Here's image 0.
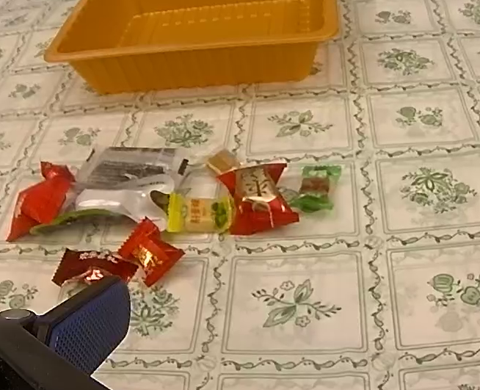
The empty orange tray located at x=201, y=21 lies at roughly 60.0 centimeters from the camera.
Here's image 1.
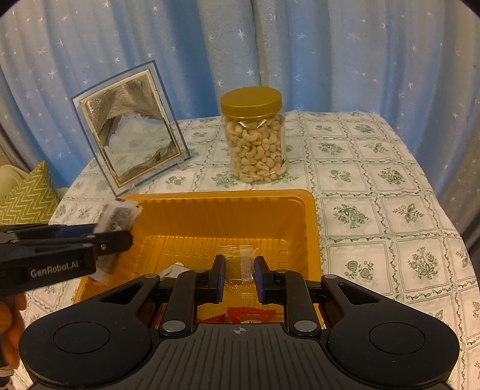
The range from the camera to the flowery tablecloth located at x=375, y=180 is 33.1 centimeters.
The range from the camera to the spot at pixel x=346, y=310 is 6.0 centimeters.
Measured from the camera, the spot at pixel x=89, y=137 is 32.5 centimeters away.
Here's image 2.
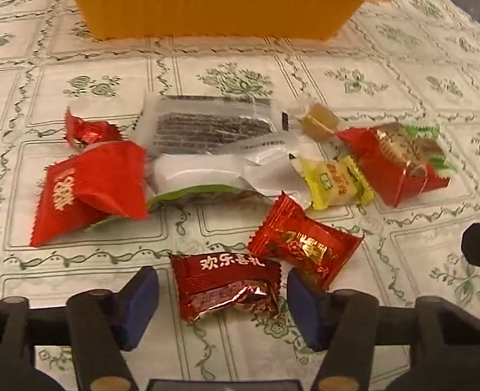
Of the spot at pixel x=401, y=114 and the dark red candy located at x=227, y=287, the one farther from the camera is the spot at pixel x=401, y=114.
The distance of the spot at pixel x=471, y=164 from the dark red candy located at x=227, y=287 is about 21.0 centimeters.
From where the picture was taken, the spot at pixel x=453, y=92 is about 31.1 centimeters away.
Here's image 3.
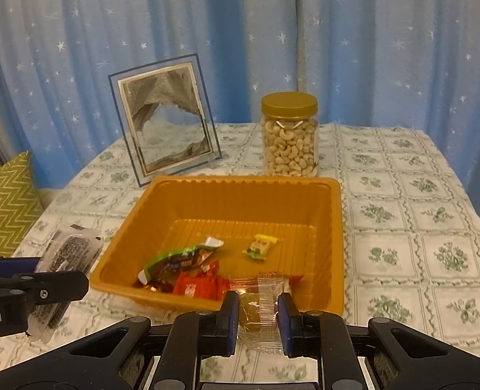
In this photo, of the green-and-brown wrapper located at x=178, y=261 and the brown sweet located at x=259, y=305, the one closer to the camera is the brown sweet.
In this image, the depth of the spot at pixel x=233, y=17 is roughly 69.7 centimeters.
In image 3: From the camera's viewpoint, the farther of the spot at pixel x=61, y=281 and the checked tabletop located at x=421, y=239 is the checked tabletop located at x=421, y=239.
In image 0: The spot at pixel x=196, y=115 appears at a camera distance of 48.1 centimeters.
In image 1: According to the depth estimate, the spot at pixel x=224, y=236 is 30.2 centimeters from the camera.
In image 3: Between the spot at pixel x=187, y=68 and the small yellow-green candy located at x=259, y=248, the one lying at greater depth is the spot at pixel x=187, y=68.
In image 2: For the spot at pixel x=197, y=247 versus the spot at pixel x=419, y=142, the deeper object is the spot at pixel x=419, y=142.
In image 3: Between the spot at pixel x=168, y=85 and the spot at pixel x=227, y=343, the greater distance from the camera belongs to the spot at pixel x=168, y=85.
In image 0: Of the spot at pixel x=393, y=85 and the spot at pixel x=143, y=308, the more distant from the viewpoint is the spot at pixel x=393, y=85.
